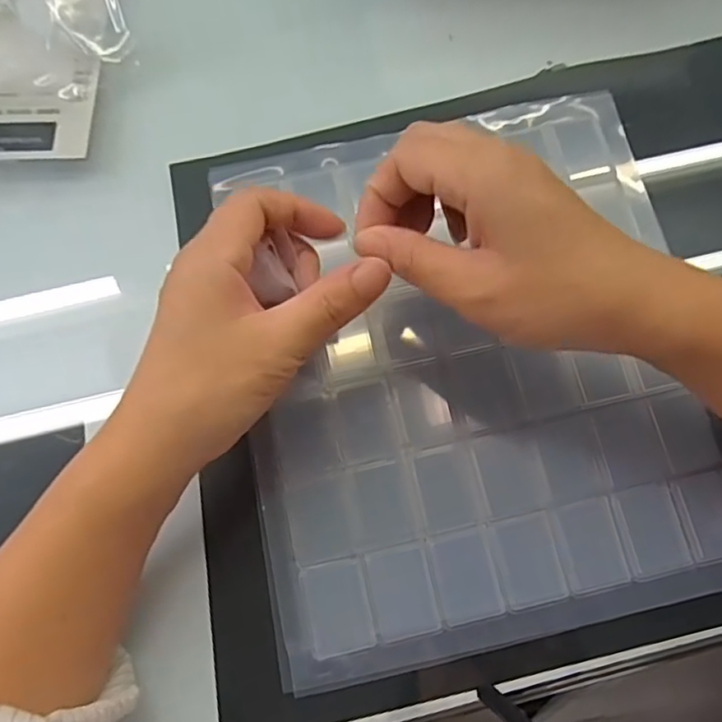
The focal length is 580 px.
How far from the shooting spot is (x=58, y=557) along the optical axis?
0.225m

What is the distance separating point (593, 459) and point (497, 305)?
11.1 centimetres

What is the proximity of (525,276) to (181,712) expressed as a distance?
24.8cm

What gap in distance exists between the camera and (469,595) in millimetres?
262

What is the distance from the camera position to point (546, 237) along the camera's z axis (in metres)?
0.205

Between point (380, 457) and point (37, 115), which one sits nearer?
point (380, 457)

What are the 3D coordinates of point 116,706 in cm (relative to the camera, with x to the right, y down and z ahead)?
(-9.6, 13.8, 23.5)

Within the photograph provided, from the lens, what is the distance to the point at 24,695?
0.223 metres

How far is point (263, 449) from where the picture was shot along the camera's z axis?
0.295m

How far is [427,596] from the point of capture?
0.265 metres

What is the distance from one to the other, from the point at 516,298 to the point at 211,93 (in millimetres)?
317

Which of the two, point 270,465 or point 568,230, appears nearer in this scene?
point 568,230

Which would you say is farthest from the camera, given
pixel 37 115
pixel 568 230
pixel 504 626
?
pixel 37 115

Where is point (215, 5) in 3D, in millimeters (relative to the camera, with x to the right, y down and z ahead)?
(-95, -239, 427)

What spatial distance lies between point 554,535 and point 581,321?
0.379 feet

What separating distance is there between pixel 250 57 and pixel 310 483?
0.321 meters

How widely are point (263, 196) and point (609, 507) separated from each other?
0.216 m

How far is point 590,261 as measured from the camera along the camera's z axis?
20.4 cm

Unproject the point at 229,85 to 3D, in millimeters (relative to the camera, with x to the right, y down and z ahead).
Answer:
(-90, -193, 440)

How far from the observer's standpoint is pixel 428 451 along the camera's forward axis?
11.29 inches

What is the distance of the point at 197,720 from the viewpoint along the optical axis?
0.877 ft

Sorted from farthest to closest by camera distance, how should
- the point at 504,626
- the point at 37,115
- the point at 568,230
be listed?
1. the point at 37,115
2. the point at 504,626
3. the point at 568,230
